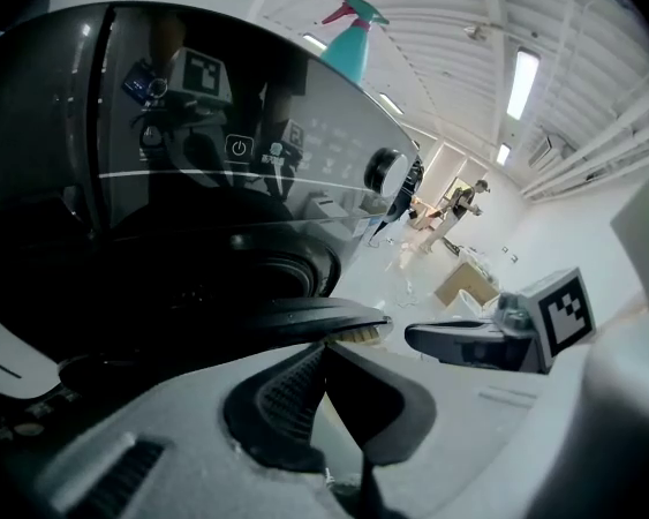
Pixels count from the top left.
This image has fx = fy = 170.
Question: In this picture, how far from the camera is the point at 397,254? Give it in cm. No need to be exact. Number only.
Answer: 260

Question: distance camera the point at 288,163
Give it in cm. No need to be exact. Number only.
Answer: 12

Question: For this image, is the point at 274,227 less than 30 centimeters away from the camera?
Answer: yes

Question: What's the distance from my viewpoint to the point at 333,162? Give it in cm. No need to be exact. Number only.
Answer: 15

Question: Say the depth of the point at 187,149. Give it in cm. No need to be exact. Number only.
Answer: 7

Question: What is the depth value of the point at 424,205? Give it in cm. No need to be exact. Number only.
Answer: 397

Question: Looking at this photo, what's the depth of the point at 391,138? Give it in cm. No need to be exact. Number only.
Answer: 18

